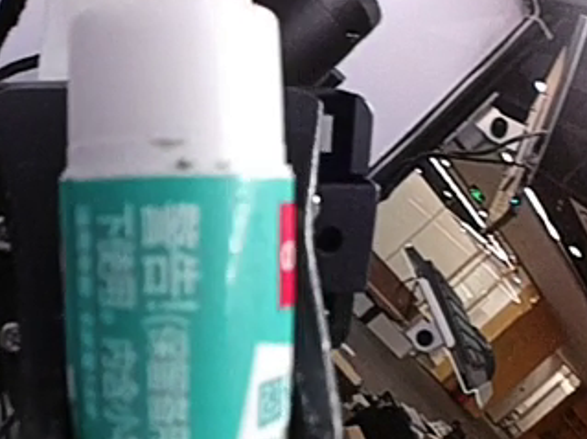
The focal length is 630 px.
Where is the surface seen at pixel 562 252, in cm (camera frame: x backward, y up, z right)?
(-548.2, -26.4, 248.2)

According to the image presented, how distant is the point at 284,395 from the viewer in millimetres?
63

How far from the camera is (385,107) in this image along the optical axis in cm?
73.7

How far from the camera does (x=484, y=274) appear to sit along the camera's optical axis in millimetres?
5330

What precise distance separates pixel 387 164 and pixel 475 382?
27.7 centimetres

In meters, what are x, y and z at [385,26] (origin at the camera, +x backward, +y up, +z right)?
(-0.700, 0.219, 0.110)

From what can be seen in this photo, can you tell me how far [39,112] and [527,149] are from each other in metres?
0.599

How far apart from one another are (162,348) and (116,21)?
1.18 inches

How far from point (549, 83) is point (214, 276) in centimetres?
66.8

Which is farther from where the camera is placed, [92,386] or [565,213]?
[565,213]

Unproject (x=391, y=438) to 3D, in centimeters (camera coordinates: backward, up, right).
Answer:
(-350.1, -124.6, 59.6)

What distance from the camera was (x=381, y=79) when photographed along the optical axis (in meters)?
0.724

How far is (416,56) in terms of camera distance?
2.371ft

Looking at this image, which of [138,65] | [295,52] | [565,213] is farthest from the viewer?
[565,213]

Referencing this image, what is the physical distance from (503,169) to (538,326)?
521.9cm

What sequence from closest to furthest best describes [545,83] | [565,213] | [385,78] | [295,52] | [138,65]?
1. [138,65]
2. [295,52]
3. [545,83]
4. [385,78]
5. [565,213]

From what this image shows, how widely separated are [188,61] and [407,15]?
0.699 m

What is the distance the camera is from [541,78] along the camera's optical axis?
0.748 m

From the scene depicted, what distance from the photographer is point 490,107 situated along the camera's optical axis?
754 mm

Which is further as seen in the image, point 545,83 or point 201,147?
point 545,83

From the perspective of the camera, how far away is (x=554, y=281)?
18.098 feet

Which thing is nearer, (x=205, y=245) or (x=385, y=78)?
(x=205, y=245)

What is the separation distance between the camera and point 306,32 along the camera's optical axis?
201 millimetres
